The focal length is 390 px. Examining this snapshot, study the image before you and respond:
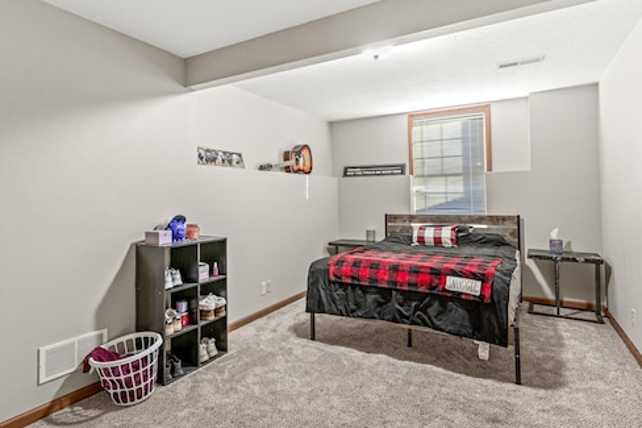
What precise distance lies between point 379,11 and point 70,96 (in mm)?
1958

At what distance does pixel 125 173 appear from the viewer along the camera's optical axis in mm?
2653

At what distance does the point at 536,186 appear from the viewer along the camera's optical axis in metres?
4.65

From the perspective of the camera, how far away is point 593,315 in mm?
4214

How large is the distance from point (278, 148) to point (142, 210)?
207cm

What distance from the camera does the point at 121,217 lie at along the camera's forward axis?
8.64ft

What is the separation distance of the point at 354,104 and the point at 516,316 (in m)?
3.01

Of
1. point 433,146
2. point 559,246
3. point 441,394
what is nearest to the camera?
point 441,394

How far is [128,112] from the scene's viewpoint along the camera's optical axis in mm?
2658

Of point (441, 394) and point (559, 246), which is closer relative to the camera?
point (441, 394)

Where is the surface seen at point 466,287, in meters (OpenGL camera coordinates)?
(0.99, -0.51, -2.80)

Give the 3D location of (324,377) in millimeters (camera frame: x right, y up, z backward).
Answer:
(12, -1134, -2749)

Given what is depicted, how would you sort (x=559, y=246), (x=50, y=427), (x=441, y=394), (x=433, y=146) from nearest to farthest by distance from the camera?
(x=50, y=427) → (x=441, y=394) → (x=559, y=246) → (x=433, y=146)

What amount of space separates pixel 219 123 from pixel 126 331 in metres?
1.99

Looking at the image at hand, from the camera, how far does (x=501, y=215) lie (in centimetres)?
479

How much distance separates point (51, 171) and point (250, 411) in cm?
185

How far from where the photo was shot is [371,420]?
7.31 feet

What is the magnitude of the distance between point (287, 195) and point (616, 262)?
3.19m

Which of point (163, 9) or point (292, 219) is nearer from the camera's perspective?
point (163, 9)

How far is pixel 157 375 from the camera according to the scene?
2.60 meters

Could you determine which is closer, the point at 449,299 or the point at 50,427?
the point at 50,427

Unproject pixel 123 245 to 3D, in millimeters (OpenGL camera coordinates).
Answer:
(-1394, -221, -2646)

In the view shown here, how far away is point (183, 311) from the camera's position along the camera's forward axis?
284 centimetres
